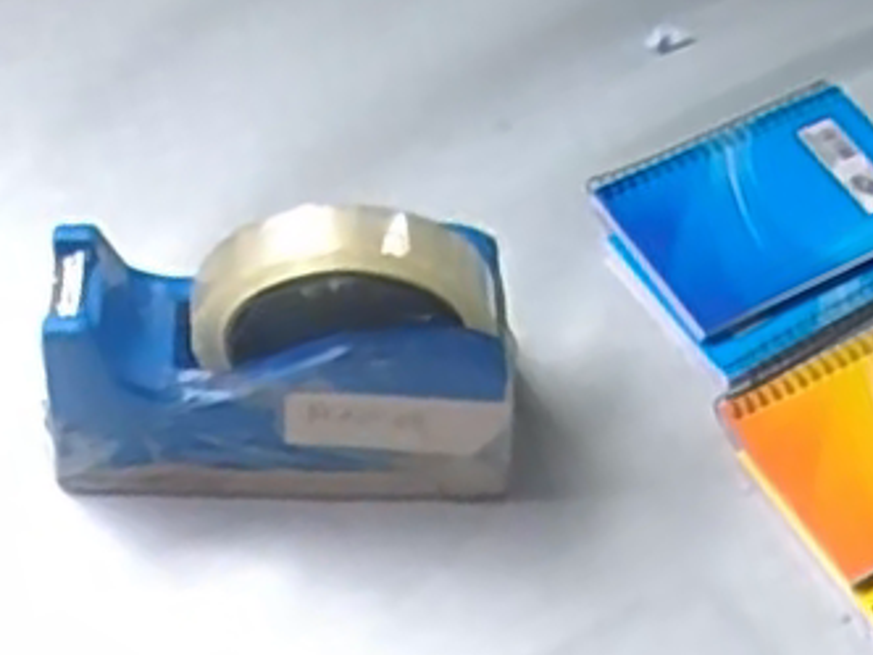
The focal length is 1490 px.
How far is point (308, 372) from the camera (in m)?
0.473
